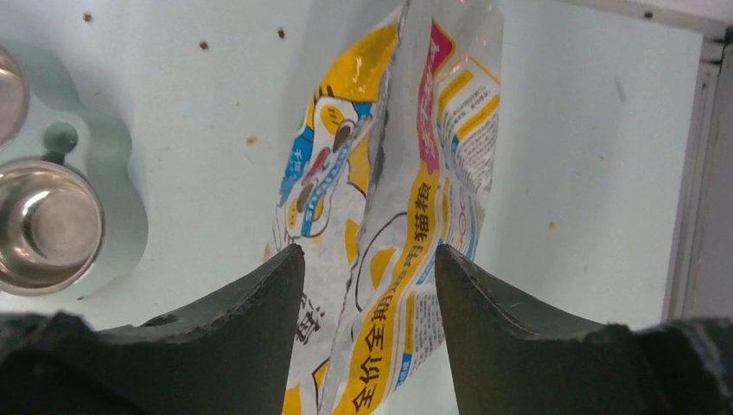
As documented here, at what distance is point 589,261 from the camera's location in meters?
0.452

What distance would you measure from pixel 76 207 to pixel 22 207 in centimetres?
5.0

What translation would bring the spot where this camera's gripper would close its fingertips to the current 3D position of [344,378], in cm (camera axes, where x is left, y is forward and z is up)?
(1.3, 4.5, -7.1)

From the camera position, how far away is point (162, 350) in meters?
0.050

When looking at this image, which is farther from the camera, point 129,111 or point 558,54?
point 558,54

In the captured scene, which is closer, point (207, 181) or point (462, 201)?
point (462, 201)

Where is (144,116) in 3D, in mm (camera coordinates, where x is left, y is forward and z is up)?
(261, 429, 107)

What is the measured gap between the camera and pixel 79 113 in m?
0.380

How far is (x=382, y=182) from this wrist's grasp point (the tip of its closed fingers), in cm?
4.1

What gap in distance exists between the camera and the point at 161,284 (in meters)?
0.421

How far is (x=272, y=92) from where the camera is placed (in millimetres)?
439

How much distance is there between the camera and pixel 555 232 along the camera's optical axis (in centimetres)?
45.1

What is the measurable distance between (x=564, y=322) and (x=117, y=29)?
0.543 metres

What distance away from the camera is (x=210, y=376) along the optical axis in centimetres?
6.4

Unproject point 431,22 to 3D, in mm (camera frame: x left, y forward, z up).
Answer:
(-35, 210, 105)

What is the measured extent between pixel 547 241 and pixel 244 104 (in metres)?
0.399

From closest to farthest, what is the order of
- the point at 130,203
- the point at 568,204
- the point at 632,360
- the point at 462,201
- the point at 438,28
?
the point at 632,360 < the point at 438,28 < the point at 462,201 < the point at 130,203 < the point at 568,204

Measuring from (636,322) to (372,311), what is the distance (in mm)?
423

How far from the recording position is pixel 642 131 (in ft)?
1.523

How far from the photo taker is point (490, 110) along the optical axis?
0.867ft

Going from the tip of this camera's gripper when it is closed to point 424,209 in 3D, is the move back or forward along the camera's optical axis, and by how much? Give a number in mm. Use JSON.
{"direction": "forward", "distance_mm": 60}

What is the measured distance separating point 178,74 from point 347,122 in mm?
294

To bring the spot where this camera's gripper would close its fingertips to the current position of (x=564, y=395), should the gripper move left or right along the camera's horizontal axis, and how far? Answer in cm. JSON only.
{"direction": "right", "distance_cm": 3.0}

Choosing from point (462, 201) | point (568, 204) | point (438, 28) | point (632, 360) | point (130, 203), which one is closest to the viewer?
point (632, 360)

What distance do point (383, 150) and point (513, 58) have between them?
367 millimetres

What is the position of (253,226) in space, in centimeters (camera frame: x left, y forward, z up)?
(13.4, 43.0, -2.1)

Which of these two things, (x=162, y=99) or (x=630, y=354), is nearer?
(x=630, y=354)
